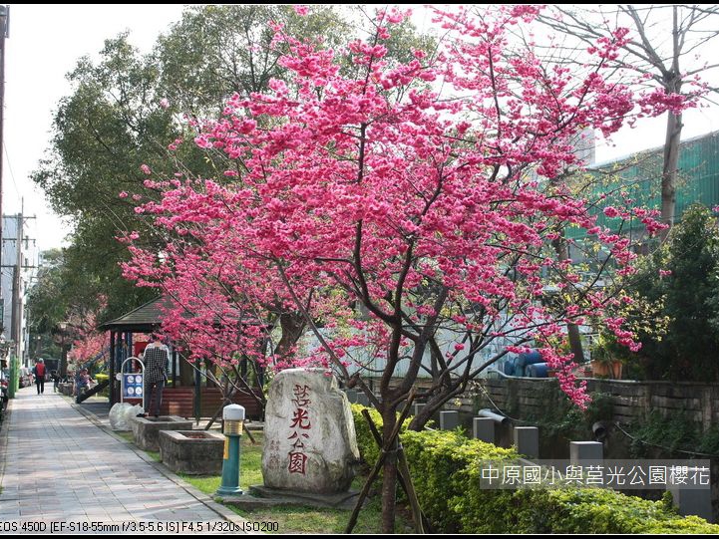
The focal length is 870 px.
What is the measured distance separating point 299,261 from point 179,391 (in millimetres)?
15922

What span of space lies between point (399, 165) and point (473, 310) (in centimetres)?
340

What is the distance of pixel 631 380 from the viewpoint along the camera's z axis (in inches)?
639

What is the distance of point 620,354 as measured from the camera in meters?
16.0

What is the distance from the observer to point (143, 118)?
26.1m

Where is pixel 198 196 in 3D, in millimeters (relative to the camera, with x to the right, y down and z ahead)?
(-1782, -808, 9696)

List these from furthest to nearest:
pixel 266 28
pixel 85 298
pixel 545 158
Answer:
pixel 85 298 → pixel 266 28 → pixel 545 158

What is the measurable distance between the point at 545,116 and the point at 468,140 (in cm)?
87

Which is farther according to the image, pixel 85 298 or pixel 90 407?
pixel 85 298

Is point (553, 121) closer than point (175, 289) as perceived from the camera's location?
Yes

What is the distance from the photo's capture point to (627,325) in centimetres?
1316

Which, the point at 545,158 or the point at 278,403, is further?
the point at 278,403

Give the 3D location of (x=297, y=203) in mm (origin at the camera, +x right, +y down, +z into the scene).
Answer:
(-599, -637, 8459)

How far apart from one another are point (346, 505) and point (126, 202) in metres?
16.4

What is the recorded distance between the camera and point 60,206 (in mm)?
26854

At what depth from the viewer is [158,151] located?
24.7m

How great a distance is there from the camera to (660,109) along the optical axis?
8105mm

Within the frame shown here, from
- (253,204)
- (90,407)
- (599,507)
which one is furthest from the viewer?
(90,407)

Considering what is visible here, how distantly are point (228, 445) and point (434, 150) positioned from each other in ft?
16.4

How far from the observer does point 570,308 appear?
9.58m

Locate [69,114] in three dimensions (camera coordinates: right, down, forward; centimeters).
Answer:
(-874, -469, 2629)

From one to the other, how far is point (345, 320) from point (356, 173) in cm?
771

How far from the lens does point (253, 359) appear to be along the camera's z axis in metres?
18.3
